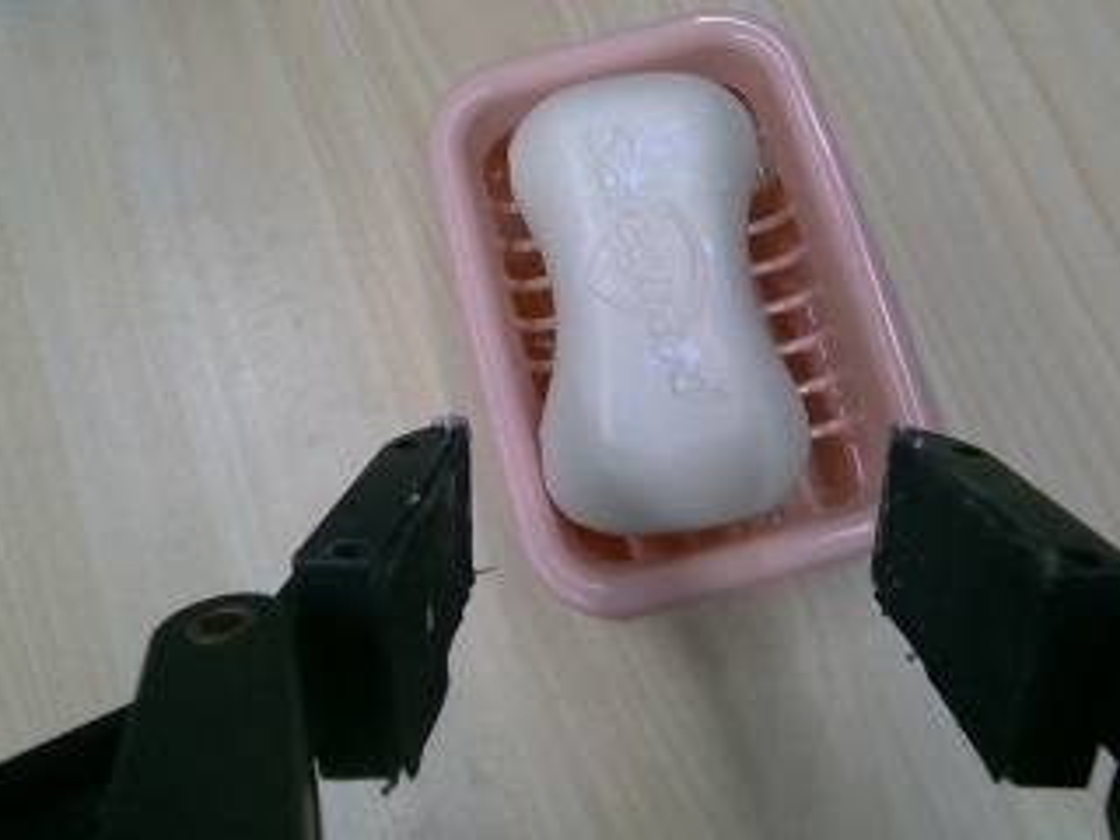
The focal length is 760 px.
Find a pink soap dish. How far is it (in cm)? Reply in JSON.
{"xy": [621, 575], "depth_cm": 14.5}
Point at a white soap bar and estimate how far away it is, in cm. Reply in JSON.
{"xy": [677, 421], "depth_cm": 13.4}
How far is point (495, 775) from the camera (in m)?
0.169
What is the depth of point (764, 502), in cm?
14.0
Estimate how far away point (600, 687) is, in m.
0.172
